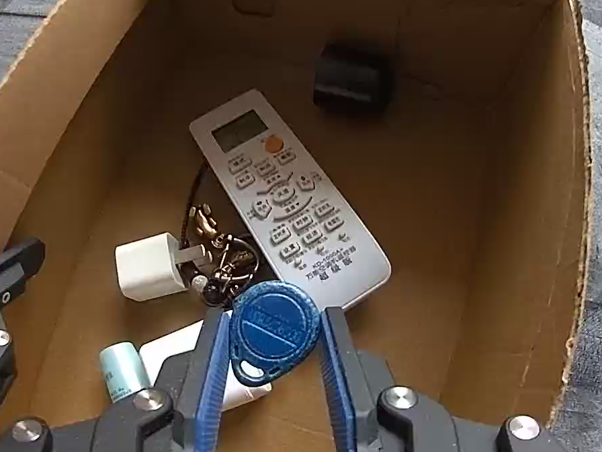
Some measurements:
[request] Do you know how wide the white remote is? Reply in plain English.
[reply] Close to 0.047 m.
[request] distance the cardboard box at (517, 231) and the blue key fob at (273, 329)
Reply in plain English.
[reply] roughly 0.112 m
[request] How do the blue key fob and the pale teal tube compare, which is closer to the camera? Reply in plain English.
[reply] The blue key fob, I think.
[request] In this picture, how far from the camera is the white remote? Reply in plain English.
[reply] Somewhere near 0.201 m.
